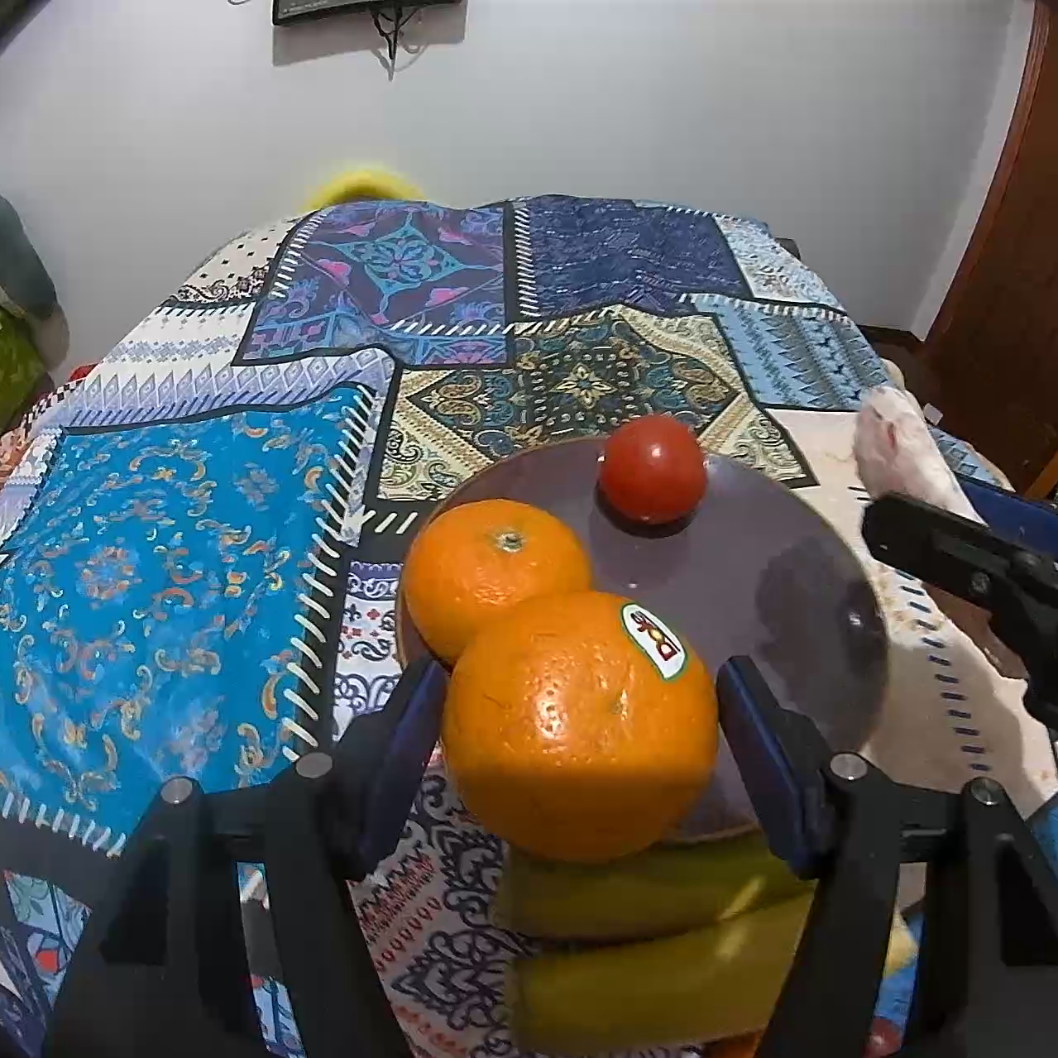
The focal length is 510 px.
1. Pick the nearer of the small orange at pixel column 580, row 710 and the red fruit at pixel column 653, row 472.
small orange
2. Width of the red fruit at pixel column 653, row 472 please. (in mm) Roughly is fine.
45
